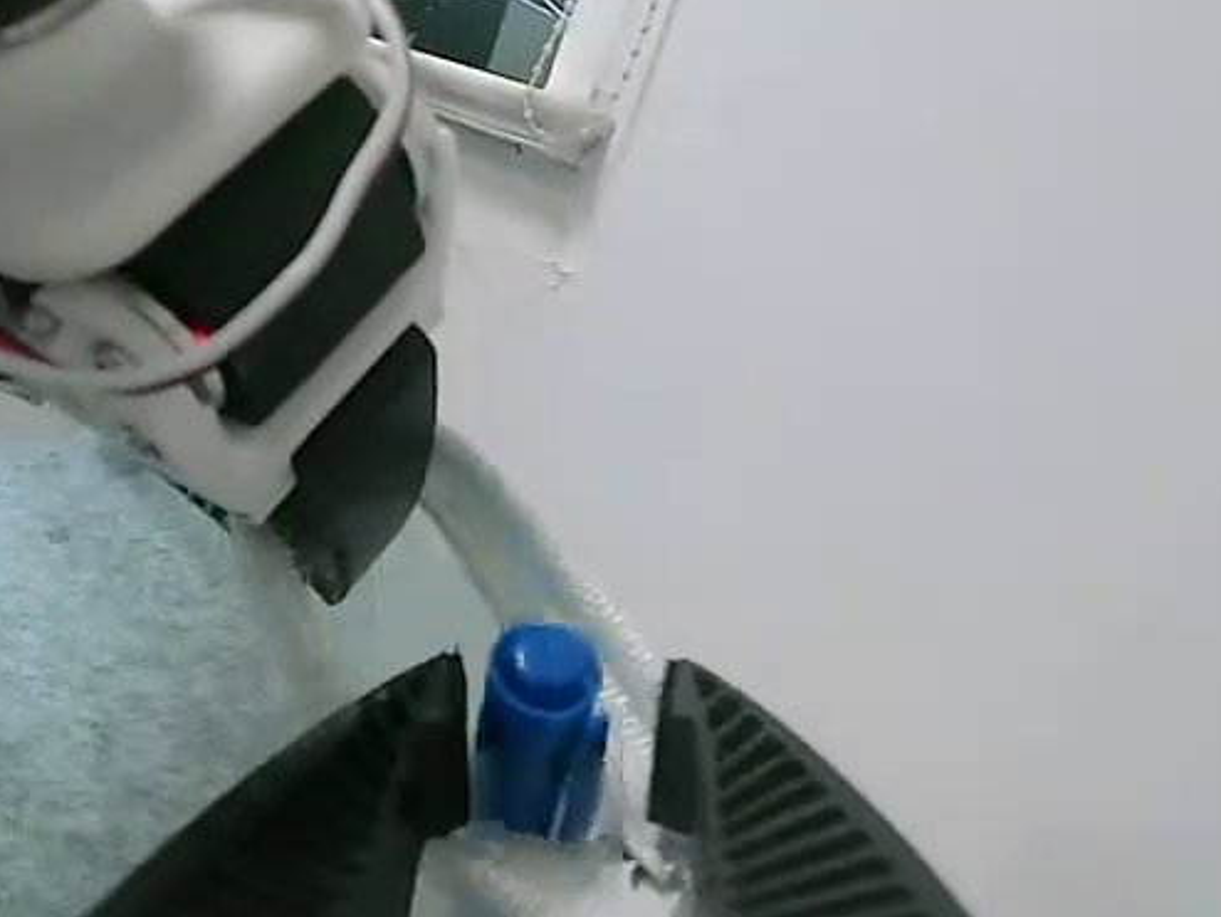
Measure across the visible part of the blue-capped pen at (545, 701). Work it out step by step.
Actual size ~ 2.6 cm
Edges: (540, 836), (548, 623)
Size in pixels = sqrt((548 - 540)**2 + (836 - 623)**2) = 213 px
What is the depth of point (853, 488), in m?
0.53
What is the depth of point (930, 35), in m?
0.49
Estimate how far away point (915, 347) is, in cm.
50.7
